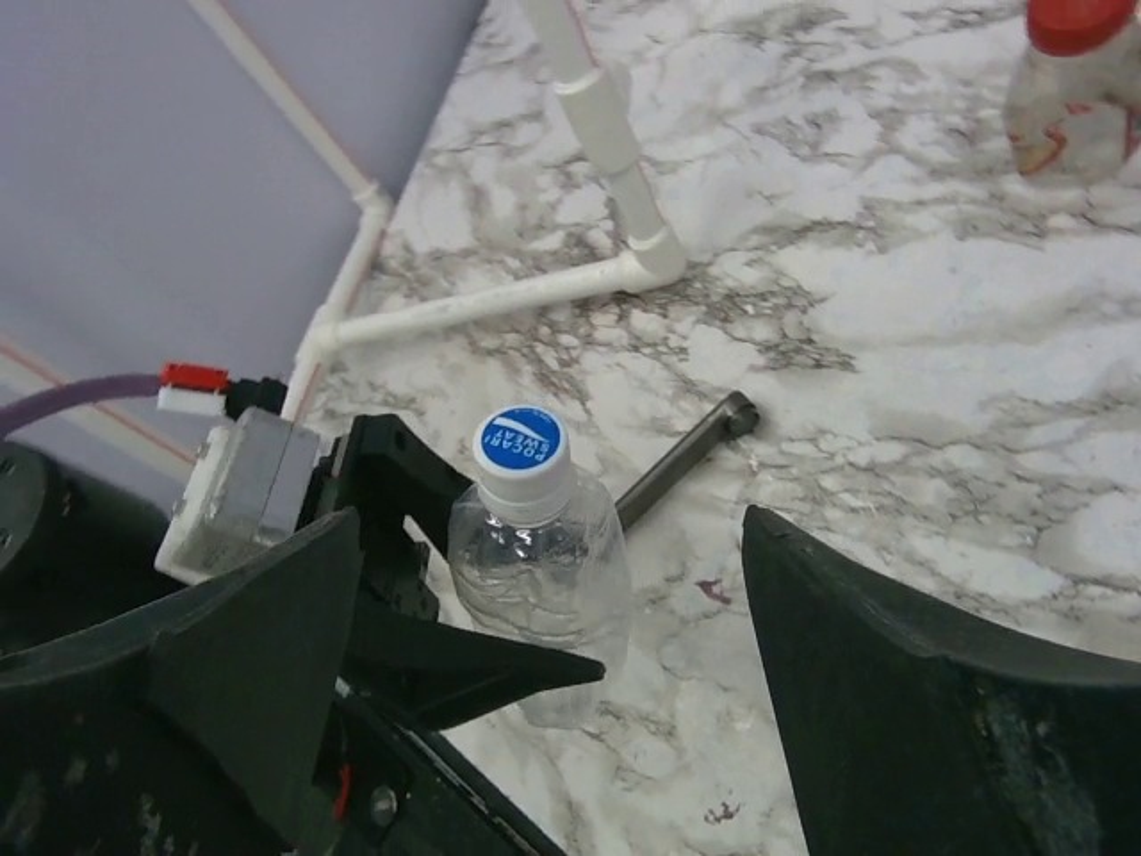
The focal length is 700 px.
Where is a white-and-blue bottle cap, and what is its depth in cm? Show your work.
Pixel: (521, 444)
Endpoints: (516, 406), (532, 525)
Apparent size = sqrt((532 - 516)^2 + (525 - 406)^2) = 120 px
Real size ≈ 3.8 cm
Depth = focal length * real size / apparent size = 700 * 3.8 / 120 = 22.2 cm
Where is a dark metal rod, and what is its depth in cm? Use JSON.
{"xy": [735, 418], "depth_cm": 46.0}
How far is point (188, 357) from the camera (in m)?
0.703
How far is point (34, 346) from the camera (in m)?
0.604
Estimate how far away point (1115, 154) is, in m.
0.377
